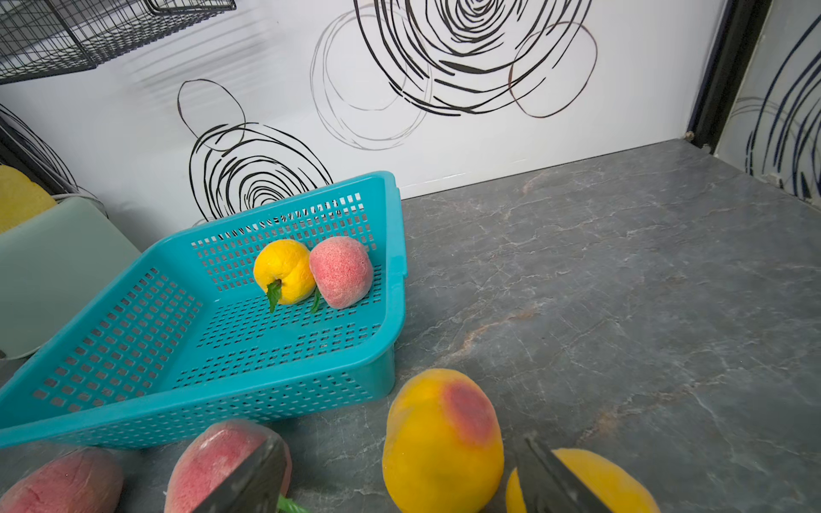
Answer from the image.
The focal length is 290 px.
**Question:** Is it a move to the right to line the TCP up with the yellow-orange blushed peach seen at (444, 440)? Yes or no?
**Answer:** yes

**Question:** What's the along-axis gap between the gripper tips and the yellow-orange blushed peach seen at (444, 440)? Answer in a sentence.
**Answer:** The gripper's remaining advance to be level with the yellow-orange blushed peach seen at (444, 440) is 3.4 cm.

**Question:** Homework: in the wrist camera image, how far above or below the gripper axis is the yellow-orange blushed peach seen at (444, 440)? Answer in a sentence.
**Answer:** In the gripper's frame, the yellow-orange blushed peach seen at (444, 440) sits relative to its pointing line, up or down, at 6.3 cm down.

